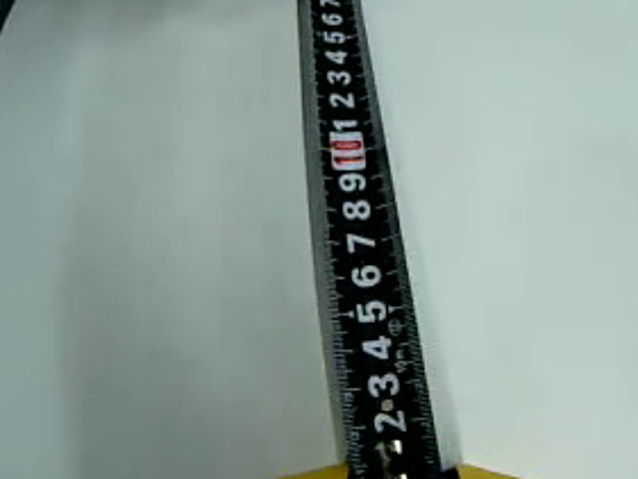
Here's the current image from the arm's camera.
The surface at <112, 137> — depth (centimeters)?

17.7cm

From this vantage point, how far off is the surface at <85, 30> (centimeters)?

20.3cm

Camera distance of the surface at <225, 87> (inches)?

6.9in

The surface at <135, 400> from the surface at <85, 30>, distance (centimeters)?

17.4cm

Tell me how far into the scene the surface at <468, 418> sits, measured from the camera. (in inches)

5.0in

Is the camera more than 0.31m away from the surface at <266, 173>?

No

